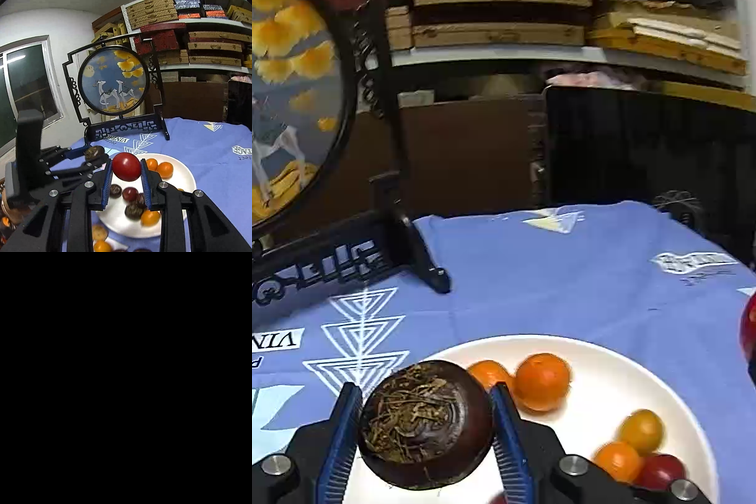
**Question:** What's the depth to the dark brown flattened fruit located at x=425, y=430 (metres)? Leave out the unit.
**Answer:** 0.091

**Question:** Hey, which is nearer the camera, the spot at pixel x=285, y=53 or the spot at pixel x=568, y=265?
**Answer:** spot at pixel x=285, y=53

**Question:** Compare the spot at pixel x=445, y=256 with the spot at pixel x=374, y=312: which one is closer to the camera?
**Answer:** spot at pixel x=374, y=312

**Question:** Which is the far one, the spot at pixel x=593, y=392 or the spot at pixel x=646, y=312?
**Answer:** spot at pixel x=646, y=312

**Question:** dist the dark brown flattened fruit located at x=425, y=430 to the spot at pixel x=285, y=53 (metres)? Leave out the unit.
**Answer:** 0.368

